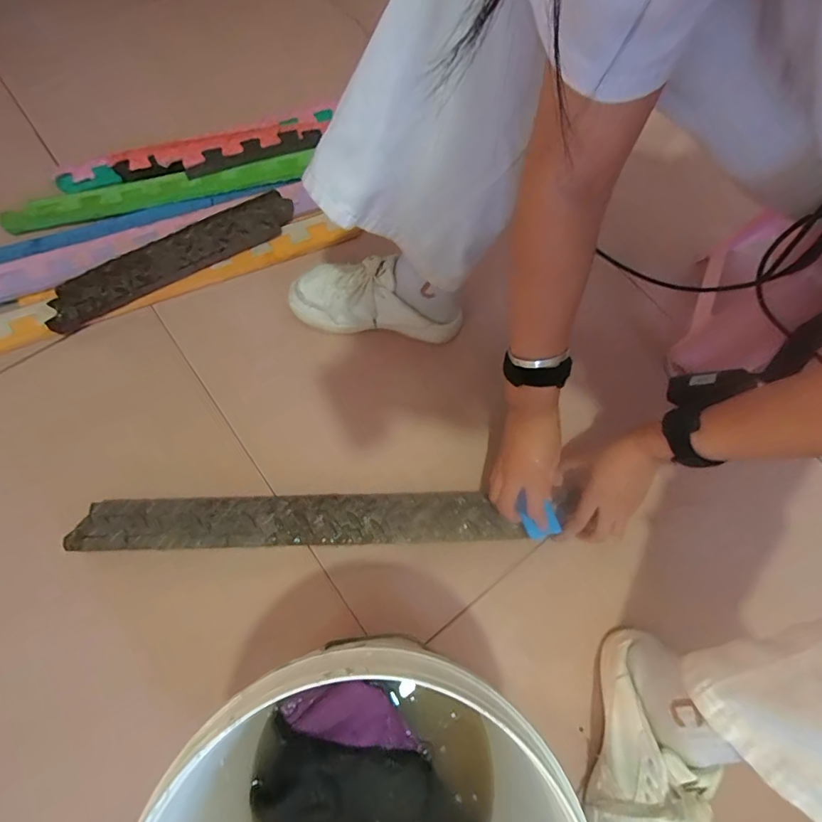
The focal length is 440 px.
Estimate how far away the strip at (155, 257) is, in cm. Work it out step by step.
Edge pixels: (45, 324), (294, 207)
Real span ≈ 37.7 cm
Span in the image = √((294 - 45)² + (324 - 207)²) = 275 px
Distance from the camera = focal length · real span / span in the image = 440 · 37.7 / 275 = 60.3 cm
